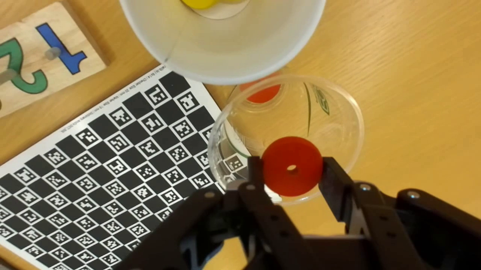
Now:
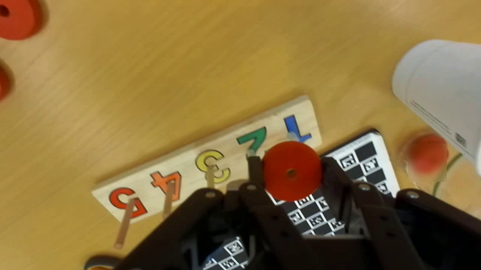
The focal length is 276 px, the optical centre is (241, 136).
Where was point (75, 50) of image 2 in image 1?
out of view
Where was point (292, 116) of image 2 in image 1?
[45, 24]
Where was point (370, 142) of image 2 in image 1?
[174, 69]
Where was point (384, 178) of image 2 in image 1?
[212, 120]
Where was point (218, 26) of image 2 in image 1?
out of view
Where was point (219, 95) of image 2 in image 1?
out of view
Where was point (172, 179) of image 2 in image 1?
out of view
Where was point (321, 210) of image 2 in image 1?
[146, 157]
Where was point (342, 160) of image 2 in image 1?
[148, 94]
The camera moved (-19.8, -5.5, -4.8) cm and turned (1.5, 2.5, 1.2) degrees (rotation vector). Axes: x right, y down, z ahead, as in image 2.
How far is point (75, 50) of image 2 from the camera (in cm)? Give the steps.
Same point in image 1: out of view, so can't triangulate
Depth ≈ 20.0 cm
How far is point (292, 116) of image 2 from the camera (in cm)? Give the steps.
Same point in image 1: (45, 24)
Lens distortion: small
With the camera's turn undone = (45, 24) rotated by (-1.5, -2.5, -1.2) degrees = (26, 33)
Shift in x = 26 - 292 = -266 px
Pixels from centre = 26 - 241 = -215 px
Depth = (focal length · move right - pixels from centre · move ahead) / shift = (276 · (-19.8) - (-215) · (-4.8)) / (-266) = (-5464.8 - 1032) / (-266) = -6496.8 / (-266) = 24.4 cm
